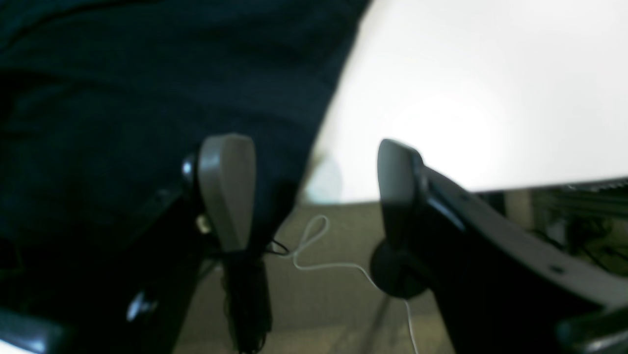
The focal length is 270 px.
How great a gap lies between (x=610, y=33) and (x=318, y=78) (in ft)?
0.553

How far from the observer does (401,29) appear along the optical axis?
139 mm

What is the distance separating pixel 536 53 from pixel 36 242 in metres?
0.280

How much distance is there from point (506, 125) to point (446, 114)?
0.035 metres

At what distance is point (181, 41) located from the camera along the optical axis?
0.133m

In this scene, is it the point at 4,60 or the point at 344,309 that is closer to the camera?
the point at 4,60

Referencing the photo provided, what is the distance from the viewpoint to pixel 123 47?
0.434 ft

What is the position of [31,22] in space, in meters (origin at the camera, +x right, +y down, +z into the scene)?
(-0.137, -0.075, 0.127)

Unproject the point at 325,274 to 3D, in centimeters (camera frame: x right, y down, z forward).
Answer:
(3.5, 31.3, 87.3)

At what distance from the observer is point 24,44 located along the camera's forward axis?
12.8cm

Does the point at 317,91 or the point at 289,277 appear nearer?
the point at 317,91

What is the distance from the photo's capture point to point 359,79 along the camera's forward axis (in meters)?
0.139

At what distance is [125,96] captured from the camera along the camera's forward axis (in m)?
0.134

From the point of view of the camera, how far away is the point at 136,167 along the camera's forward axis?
0.135 m

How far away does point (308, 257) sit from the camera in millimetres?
868

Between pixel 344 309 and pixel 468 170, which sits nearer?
pixel 468 170

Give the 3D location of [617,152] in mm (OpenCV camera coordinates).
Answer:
(174, -14, 151)

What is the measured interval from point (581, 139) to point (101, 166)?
25.8cm

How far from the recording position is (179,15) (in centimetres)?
13.1

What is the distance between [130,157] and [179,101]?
38mm

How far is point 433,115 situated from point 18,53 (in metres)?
0.209
